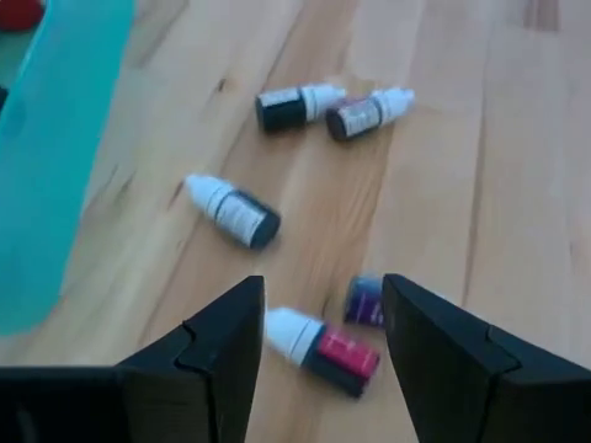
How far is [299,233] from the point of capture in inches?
7.19

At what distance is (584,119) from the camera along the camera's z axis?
220 millimetres

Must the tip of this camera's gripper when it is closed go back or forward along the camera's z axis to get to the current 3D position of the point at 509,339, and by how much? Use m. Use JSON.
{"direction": "back", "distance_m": 0.040}

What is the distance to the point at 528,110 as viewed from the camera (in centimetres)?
22.4

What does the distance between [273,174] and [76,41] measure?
109mm

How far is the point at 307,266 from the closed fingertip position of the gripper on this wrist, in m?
0.065

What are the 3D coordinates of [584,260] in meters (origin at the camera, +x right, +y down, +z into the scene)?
(0.127, 0.017, 0.176)

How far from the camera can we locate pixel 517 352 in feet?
0.212

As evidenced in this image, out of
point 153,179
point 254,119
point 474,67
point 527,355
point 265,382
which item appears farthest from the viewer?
point 474,67

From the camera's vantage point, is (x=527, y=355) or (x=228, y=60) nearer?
(x=527, y=355)

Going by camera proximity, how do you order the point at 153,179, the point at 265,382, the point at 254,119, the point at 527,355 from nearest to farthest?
1. the point at 527,355
2. the point at 265,382
3. the point at 153,179
4. the point at 254,119

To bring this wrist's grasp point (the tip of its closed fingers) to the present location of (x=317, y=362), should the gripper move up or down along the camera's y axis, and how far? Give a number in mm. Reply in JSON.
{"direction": "down", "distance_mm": 29}

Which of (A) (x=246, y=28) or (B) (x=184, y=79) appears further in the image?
(A) (x=246, y=28)

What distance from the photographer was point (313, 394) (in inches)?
5.80

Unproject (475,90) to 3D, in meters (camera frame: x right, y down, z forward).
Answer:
(0.104, -0.076, 0.232)

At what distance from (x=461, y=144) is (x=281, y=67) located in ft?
0.373

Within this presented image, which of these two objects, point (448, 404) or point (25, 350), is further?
point (25, 350)

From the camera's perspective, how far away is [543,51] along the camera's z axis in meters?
0.250

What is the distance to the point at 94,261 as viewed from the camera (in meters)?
0.175

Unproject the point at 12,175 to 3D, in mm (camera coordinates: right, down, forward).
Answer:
(-96, -16, 133)

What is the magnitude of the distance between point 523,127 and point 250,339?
0.203 meters

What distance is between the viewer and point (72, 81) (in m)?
0.175

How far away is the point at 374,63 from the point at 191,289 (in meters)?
0.173

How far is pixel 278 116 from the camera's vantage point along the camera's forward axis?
0.202 metres

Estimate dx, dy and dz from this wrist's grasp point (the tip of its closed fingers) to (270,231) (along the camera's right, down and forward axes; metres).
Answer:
(-0.019, -0.016, 0.061)

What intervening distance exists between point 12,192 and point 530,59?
28.0cm

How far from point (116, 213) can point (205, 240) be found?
46 millimetres
